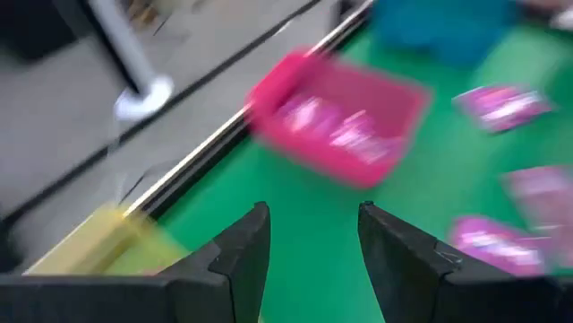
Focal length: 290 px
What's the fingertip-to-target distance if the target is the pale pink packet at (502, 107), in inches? 16.0 in.
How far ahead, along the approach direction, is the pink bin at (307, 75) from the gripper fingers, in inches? 12.8 in.
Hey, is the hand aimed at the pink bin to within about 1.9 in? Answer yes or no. Yes.
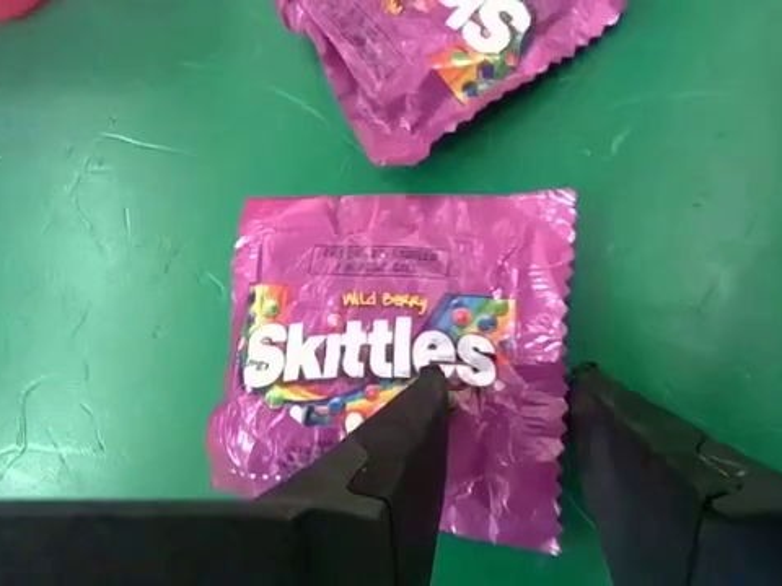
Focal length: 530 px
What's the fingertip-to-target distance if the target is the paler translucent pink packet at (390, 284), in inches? 1.4 in.
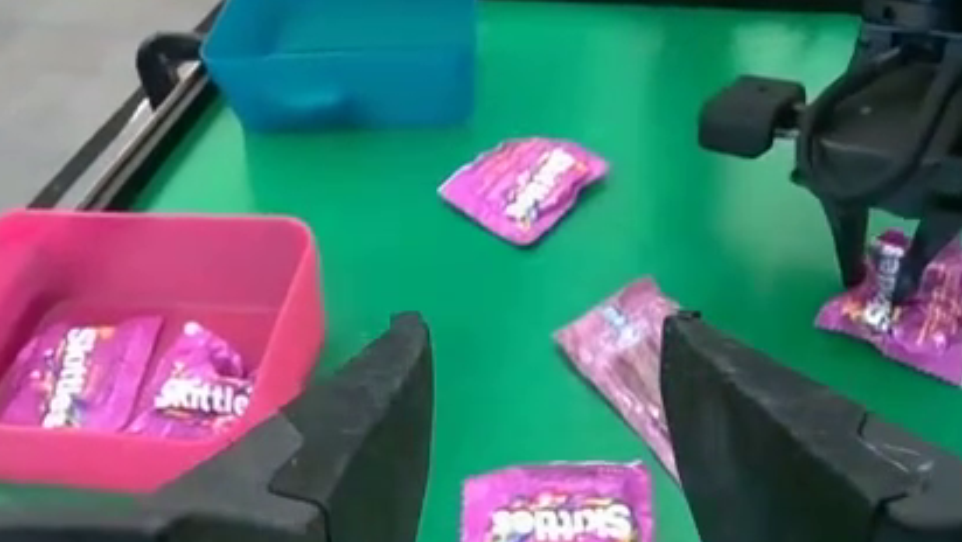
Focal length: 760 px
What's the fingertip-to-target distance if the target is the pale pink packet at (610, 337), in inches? 11.2 in.
